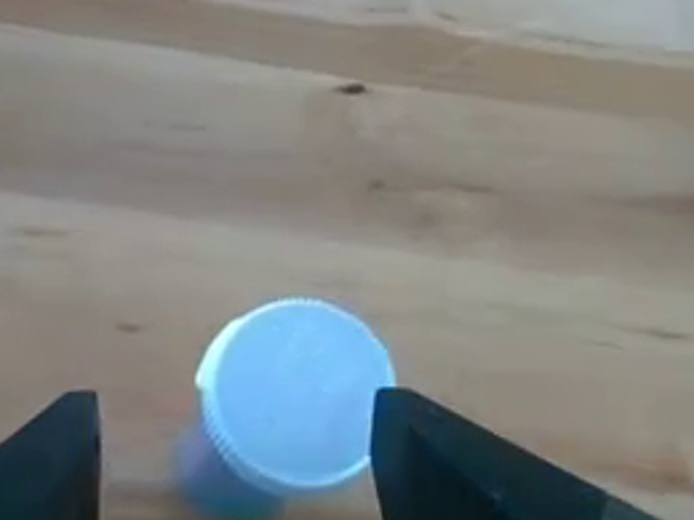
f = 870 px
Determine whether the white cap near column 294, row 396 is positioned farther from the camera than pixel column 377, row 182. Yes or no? No
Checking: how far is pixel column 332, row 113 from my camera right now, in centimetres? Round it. 21 cm
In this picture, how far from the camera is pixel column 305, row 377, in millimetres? 116 mm
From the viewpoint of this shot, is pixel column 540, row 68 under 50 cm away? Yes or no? Yes
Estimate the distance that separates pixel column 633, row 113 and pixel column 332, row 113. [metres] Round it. 0.07 m
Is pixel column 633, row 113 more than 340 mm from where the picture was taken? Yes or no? No
